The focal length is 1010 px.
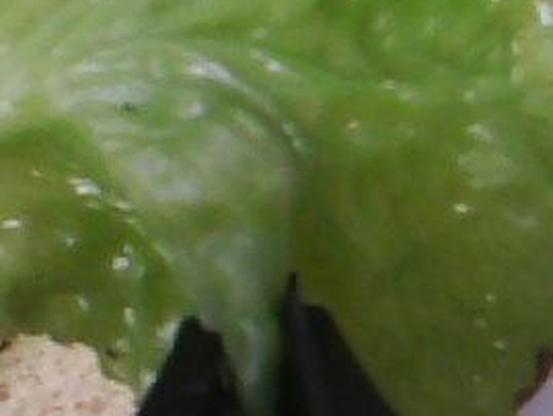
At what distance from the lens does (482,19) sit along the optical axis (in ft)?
0.454

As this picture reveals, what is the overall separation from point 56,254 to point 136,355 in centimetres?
1.7

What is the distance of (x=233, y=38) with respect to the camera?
0.122 meters

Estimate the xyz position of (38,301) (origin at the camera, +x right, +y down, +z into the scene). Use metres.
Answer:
(-0.031, 0.012, 0.132)

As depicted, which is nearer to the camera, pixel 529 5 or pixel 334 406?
pixel 334 406

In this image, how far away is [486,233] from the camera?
0.129m

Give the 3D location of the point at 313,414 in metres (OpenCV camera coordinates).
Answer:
(0.003, 0.018, 0.093)

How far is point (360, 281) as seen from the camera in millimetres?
124

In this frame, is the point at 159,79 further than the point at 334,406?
Yes

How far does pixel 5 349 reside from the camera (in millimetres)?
158

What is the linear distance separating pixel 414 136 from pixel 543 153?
1.7cm

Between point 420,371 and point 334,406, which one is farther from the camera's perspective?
point 420,371

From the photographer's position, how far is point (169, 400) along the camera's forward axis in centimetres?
9.4

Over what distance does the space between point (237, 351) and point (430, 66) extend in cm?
5.0

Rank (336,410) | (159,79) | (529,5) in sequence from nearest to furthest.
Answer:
1. (336,410)
2. (159,79)
3. (529,5)

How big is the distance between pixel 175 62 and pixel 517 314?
5.4cm

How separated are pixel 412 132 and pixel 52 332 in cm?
5.4

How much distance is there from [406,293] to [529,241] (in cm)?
1.7

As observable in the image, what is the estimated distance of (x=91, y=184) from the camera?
0.126 metres

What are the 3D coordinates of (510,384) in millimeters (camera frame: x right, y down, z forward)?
(30, 22, 135)

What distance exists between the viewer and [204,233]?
110mm

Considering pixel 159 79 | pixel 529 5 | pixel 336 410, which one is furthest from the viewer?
pixel 529 5

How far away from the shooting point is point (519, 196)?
12.8 cm
